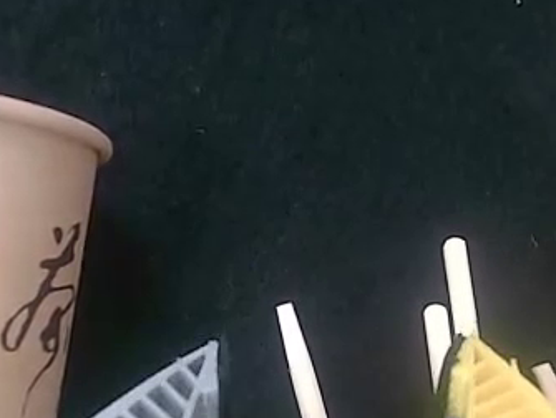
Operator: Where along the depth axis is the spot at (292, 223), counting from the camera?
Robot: about 18.7 cm
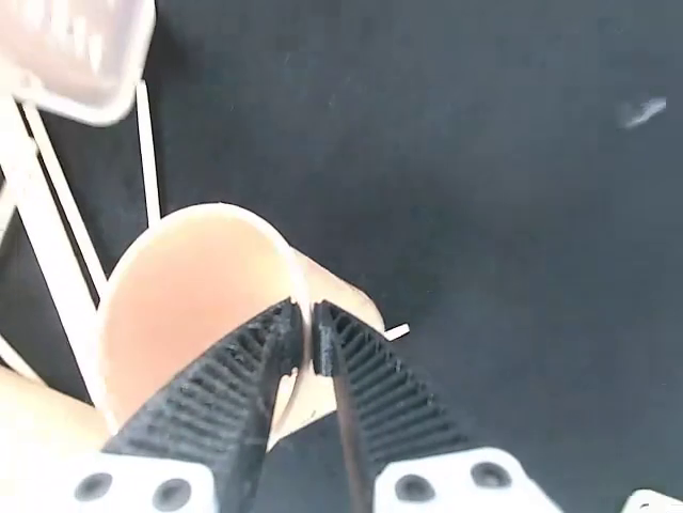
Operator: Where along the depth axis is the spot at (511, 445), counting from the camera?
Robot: about 26.2 cm
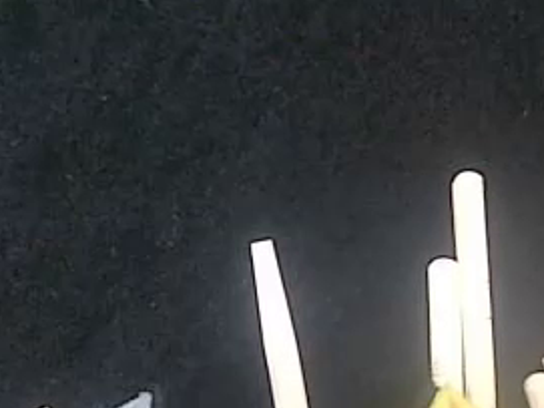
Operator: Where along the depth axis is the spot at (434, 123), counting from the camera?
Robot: about 17.0 cm
